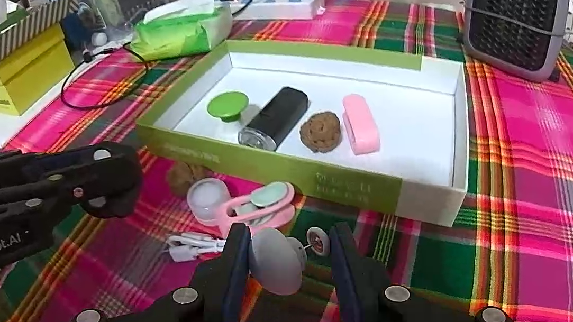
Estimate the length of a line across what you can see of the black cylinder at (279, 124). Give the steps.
Actual span ≈ 2.9 cm
Edges: (261, 109), (289, 133)
Span in the image = √((289 − 261)² + (133 − 109)²) = 37 px
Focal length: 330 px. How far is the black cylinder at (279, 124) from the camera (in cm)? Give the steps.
Distance = focal length × actual span ÷ span in the image = 330 × 2.9 ÷ 37 = 25.9 cm
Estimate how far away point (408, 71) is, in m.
0.273
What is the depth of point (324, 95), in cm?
29.4
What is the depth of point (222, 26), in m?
0.403
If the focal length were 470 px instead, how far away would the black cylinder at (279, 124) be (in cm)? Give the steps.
Distance = focal length × actual span ÷ span in the image = 470 × 2.9 ÷ 37 = 36.8 cm
